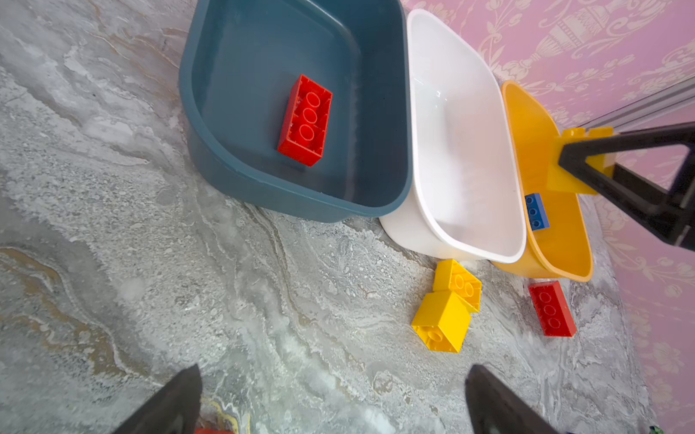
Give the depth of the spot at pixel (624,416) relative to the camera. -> 47.8 cm
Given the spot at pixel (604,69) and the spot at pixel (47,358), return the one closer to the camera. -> the spot at pixel (47,358)
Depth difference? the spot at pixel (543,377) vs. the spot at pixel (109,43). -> 19.4 cm
